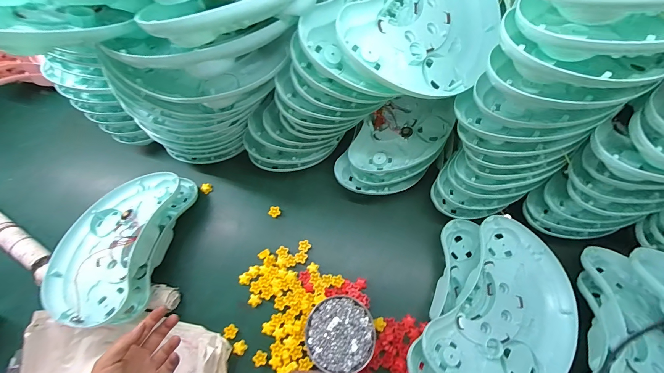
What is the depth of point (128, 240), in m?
0.616
